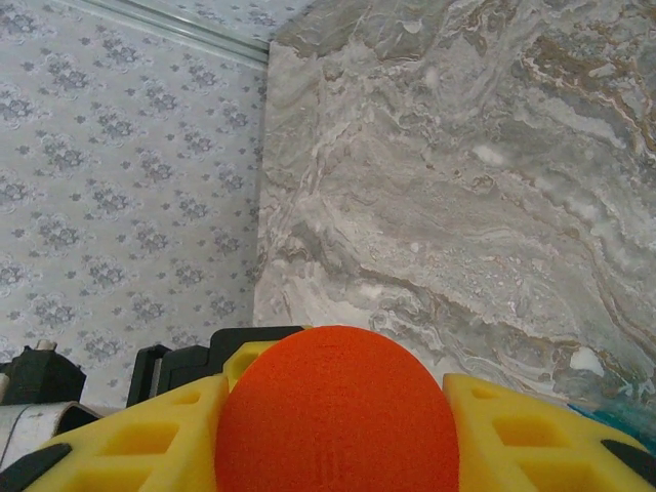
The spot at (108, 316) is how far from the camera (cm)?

I'd estimate 62.7 cm.

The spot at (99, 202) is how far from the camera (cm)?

I'd estimate 61.3 cm.

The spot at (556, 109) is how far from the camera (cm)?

I'd estimate 30.3 cm.

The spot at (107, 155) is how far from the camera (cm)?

I'd estimate 61.6 cm.

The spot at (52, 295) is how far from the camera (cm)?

I'd estimate 58.3 cm.

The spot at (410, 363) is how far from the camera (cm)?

I'd estimate 8.4 cm.

